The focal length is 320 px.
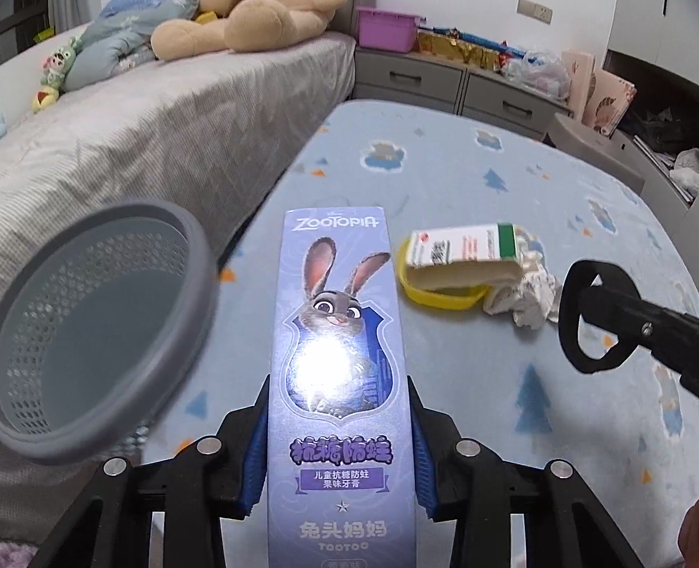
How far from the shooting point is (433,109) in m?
1.19

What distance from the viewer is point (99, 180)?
0.34 meters

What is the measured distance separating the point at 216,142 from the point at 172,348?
1.808 feet

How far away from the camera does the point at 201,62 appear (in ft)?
2.16

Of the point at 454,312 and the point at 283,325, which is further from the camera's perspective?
the point at 454,312

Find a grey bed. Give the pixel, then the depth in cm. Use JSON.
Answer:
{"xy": [127, 128], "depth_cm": 37.3}

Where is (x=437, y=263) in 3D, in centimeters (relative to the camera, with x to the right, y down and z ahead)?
(5.9, -1.4, 21.2)

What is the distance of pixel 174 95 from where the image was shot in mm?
447

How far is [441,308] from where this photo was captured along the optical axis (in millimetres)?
234

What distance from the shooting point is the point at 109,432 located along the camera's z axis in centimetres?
13.1

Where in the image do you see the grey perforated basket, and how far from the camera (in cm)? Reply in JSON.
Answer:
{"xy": [91, 332], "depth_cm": 30.7}

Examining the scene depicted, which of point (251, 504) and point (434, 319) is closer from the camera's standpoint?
point (251, 504)

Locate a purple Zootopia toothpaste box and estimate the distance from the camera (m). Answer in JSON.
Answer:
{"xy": [339, 374], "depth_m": 0.096}

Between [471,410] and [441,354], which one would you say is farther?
[441,354]

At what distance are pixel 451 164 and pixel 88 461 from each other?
1.572 ft

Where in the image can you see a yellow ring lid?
(441,296)

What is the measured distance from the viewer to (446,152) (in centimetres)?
41.6

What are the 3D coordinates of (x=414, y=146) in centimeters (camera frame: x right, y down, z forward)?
(9.2, -19.5, 41.9)

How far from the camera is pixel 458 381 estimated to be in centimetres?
19.6

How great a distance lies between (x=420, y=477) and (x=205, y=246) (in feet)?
0.71

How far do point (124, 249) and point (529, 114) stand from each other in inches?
55.25
